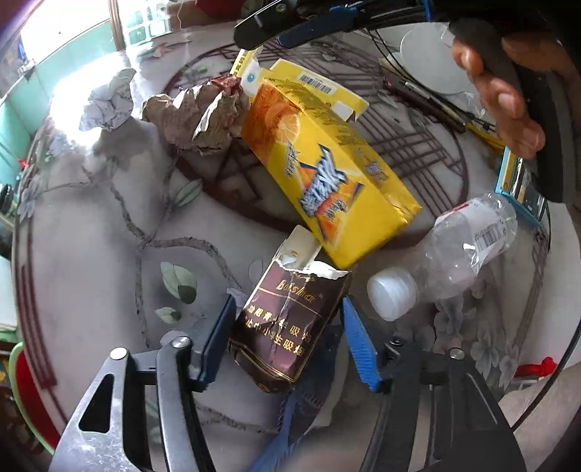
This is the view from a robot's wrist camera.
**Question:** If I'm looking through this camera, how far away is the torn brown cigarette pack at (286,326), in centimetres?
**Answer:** 10.0 cm

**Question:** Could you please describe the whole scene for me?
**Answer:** A cluttered table with a floral, branch-patterned covering holds several used packages, including a yellow carton, a small dark brown pack, a crumpled brown piece and a clear plastic bottle. Two black gripper fingers reach in from the bottom edge. At the upper right, a hand is holding a black and blue device.

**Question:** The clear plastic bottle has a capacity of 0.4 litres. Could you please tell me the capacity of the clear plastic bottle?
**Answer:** 0.4 litres

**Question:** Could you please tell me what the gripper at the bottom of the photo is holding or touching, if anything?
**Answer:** The small dark brown pack is between the gripper's fingers.

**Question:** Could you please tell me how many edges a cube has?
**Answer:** 12 edges

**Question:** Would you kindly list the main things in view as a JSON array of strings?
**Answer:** ["yellow carton", "small dark brown pack", "crumpled brown paper-like piece", "clear plastic bottle with a white cap", "patterned table covering", "black gripper fingers", "hand holding a black and blue device"]

